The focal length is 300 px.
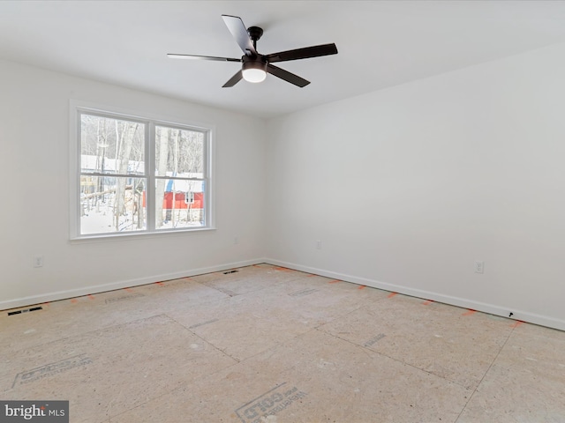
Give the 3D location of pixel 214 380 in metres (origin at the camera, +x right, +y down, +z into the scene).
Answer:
(-0.44, 1.10, 1.98)

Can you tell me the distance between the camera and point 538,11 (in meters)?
2.32

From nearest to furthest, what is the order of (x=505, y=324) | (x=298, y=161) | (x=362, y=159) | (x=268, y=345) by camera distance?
(x=268, y=345) → (x=505, y=324) → (x=362, y=159) → (x=298, y=161)

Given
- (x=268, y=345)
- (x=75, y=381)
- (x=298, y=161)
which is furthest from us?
(x=298, y=161)

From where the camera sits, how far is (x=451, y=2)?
2232 millimetres

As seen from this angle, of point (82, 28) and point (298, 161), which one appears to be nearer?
point (82, 28)

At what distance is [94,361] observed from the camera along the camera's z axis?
86.1 inches

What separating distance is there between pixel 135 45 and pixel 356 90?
2.64m

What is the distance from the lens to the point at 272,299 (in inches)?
143

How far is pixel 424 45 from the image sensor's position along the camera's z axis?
285 centimetres

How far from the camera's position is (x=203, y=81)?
3711 mm

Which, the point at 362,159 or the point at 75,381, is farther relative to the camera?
the point at 362,159

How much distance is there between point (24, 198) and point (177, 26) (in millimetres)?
2497

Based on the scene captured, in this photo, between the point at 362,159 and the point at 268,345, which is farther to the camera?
the point at 362,159

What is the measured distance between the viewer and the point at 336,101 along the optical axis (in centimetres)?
448

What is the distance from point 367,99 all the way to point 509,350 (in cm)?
322

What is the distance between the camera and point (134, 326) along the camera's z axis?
2.80 m

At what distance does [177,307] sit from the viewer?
10.9 ft

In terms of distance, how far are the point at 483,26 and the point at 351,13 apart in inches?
44.9

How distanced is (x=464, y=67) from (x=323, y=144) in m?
2.01

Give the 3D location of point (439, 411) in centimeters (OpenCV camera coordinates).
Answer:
(88, 112, 170)

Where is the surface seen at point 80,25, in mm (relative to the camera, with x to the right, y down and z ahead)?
(-1693, -1559, 2553)

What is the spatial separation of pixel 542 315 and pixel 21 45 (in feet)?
18.2
